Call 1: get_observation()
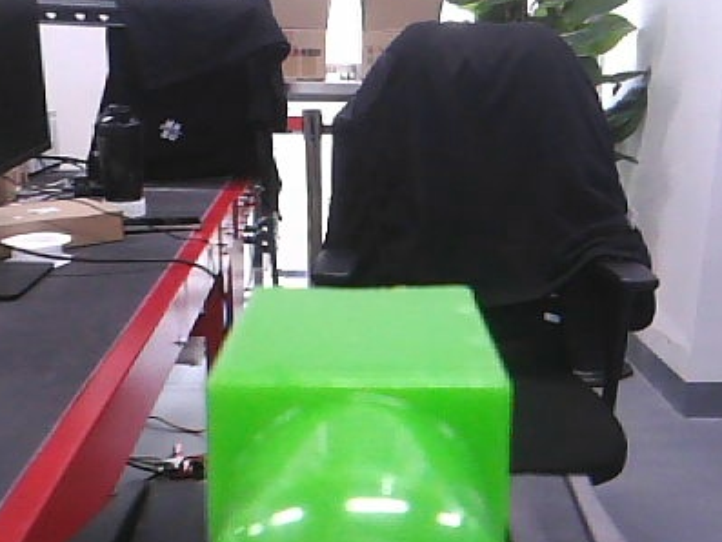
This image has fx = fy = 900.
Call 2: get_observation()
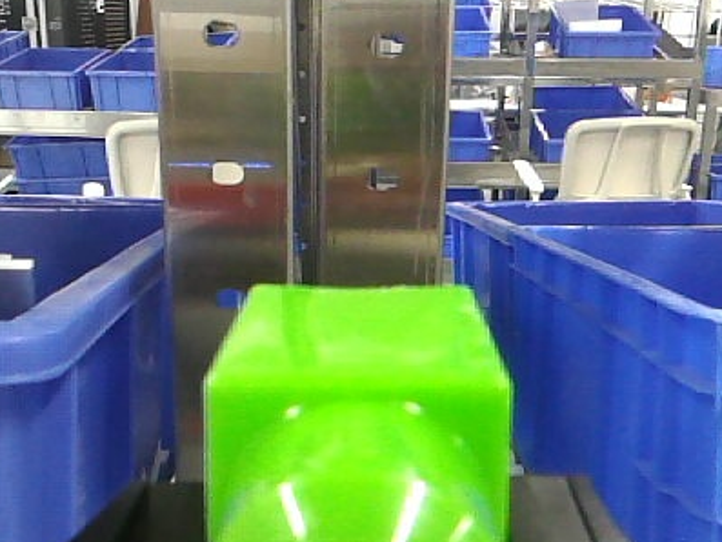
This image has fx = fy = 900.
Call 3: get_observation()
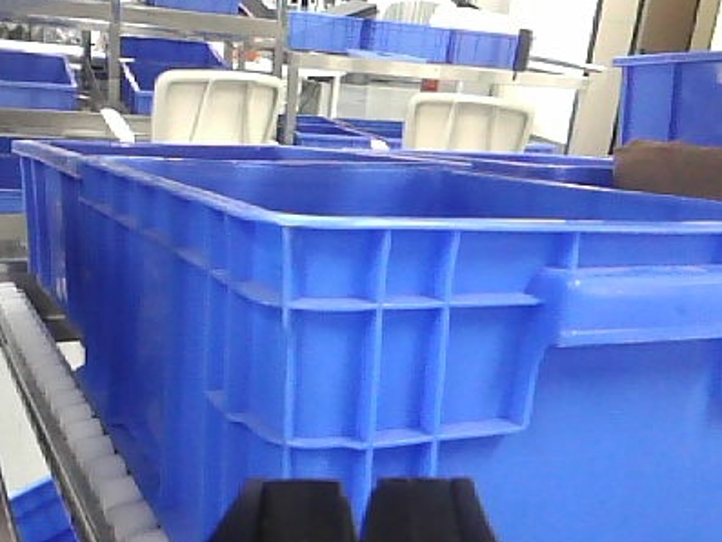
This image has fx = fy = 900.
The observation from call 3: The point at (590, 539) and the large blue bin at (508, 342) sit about 0.4 ft from each other.
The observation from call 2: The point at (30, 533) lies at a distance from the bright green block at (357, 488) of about 0.8 ft.
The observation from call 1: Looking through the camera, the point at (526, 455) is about 5.0 ft away.
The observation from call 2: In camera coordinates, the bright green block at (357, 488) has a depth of 0.3 ft.
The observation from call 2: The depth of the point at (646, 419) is 1.2 ft.
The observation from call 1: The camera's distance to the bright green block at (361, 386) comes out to 0.3 ft.
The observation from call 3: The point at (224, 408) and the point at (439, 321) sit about 0.3 ft from each other.
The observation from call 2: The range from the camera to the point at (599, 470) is 1.5 ft.
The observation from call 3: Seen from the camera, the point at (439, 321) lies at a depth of 1.0 ft.
